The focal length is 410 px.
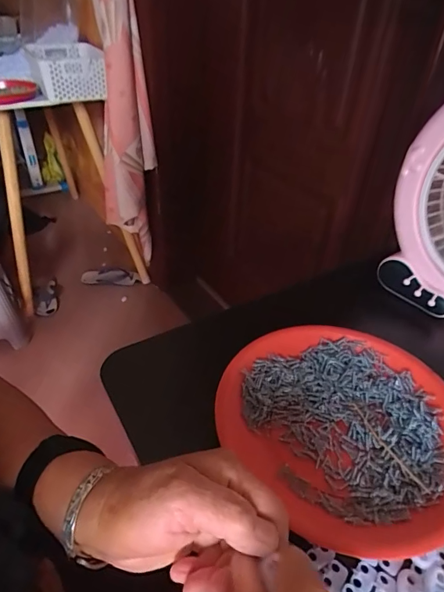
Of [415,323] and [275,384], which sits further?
[415,323]

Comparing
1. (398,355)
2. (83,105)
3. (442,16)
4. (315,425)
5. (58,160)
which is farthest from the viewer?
(58,160)

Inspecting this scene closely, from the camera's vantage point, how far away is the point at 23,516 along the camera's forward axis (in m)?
0.239

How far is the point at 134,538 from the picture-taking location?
0.674 ft

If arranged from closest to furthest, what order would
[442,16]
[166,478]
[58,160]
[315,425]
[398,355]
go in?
[166,478] → [315,425] → [398,355] → [442,16] → [58,160]

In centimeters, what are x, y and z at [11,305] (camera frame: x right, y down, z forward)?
(-69.1, 3.0, 134.5)

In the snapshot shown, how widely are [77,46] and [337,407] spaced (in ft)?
4.585

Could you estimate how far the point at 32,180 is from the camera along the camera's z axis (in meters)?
2.155

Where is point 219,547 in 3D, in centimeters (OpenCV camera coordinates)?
(-0.1, 15.3, 24.8)

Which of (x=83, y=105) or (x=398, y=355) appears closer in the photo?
(x=398, y=355)

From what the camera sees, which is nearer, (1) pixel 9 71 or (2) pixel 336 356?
(2) pixel 336 356

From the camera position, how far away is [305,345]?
38.5 centimetres

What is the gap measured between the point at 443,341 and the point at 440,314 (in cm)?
3.2

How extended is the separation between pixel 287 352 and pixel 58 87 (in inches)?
41.77

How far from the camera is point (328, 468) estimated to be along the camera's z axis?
1.012ft

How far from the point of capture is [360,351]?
1.257 feet

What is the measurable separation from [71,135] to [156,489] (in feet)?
7.753

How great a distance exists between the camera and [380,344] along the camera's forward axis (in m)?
0.384

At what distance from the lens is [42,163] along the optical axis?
2.322 meters

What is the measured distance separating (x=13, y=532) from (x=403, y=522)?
242mm

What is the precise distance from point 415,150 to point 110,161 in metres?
1.066

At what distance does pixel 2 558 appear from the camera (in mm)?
227

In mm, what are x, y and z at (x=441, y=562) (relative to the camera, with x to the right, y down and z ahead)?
(140, 169, 259)
